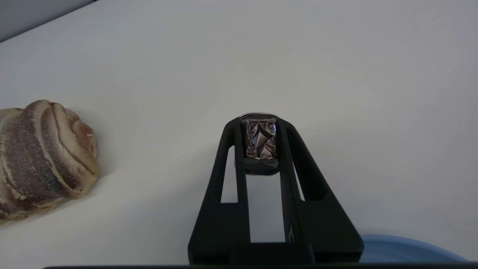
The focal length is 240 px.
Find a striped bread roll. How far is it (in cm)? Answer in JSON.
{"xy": [42, 158], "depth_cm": 14.1}
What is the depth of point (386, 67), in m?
0.17
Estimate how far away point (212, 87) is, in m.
0.18
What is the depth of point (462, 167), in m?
0.16
